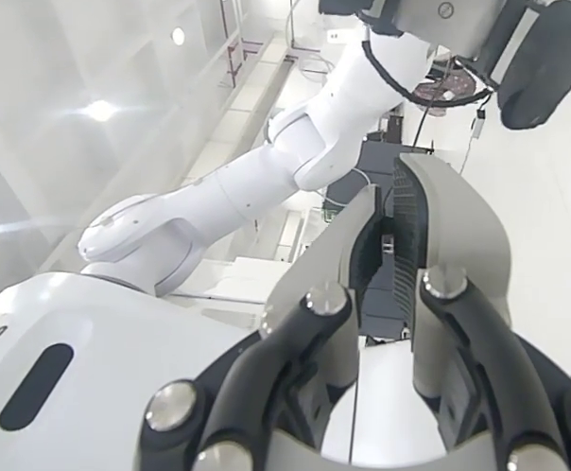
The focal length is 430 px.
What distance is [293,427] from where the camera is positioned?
0.264ft

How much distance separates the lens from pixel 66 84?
5423mm

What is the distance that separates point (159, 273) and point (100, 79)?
19.182ft

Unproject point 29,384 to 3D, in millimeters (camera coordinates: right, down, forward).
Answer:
(-196, 115, 424)

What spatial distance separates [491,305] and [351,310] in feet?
0.091

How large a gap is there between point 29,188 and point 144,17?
2.619m

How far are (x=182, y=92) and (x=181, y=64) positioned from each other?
0.428 m

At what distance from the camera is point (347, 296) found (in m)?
0.088

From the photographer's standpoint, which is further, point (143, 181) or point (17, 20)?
point (143, 181)

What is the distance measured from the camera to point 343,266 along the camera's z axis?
97 mm

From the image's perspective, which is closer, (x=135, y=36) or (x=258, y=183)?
(x=258, y=183)

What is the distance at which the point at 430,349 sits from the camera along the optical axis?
0.087 meters

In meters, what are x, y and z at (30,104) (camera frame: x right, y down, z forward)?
(-2.620, -1.468, 5.173)

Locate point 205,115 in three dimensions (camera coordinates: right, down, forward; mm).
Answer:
(-1242, -2044, 7343)

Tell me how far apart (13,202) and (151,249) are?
5.539m

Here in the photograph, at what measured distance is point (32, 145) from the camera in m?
5.316

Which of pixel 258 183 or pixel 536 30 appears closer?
pixel 536 30

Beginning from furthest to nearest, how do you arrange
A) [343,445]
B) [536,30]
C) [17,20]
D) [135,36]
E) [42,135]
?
[135,36]
[42,135]
[17,20]
[343,445]
[536,30]

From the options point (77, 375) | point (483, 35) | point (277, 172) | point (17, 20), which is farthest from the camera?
point (17, 20)

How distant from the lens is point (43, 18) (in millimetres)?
5005

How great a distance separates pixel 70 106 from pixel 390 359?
5951 millimetres

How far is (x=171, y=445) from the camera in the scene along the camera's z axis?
78mm

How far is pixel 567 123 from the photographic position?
1.744 metres
